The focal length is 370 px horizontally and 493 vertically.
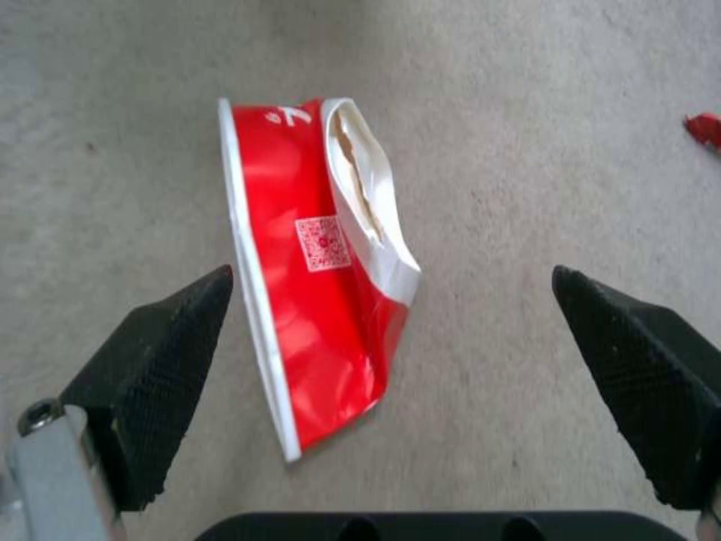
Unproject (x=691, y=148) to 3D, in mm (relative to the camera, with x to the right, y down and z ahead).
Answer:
(367, -101, 399)

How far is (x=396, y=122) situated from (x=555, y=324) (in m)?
0.16

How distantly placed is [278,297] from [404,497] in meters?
0.11

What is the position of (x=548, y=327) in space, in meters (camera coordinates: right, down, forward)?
(0.133, 0.030, 0.256)

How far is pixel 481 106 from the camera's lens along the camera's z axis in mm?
299

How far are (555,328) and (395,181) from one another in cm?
13.8

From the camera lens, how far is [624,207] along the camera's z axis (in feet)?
1.06

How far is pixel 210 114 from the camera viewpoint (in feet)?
0.72

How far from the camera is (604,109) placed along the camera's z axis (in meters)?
0.36

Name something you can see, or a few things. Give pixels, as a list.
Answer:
- packet (316, 286)

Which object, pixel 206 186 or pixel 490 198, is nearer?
pixel 206 186

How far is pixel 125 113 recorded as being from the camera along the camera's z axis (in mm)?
205

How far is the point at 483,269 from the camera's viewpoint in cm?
25.4

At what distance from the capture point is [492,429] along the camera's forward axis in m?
0.23

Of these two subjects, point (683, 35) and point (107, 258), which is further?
point (683, 35)

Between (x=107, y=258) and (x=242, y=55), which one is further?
(x=242, y=55)

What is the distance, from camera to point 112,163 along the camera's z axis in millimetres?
196

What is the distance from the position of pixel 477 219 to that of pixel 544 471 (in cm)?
13.1
